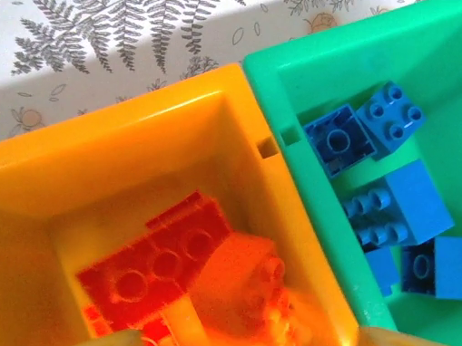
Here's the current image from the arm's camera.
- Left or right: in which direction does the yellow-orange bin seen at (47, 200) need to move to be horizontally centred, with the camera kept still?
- Right.
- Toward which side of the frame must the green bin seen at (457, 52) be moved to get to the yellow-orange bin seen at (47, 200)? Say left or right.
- Left.
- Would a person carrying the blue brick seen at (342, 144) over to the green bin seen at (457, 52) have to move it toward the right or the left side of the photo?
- Right.
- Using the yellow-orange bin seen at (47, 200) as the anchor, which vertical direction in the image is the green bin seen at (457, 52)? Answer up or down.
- Up.
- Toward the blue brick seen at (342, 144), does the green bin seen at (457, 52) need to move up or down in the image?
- Down.
